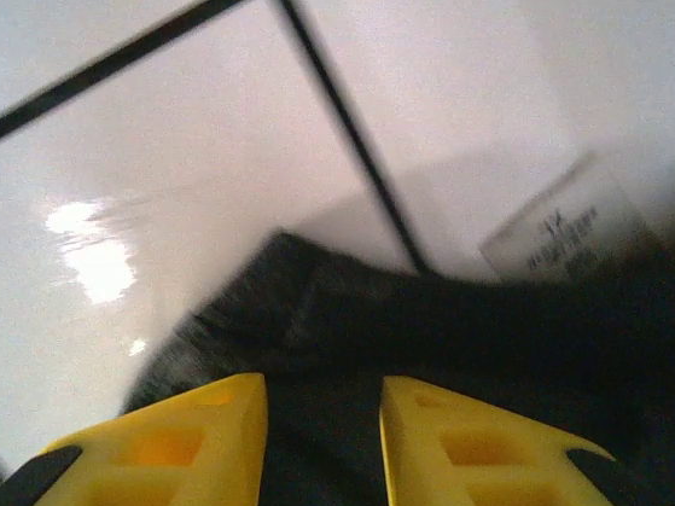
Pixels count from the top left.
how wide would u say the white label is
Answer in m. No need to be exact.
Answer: 0.03 m
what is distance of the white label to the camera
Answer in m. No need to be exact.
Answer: 0.10 m
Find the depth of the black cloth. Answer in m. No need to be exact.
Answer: 0.10 m
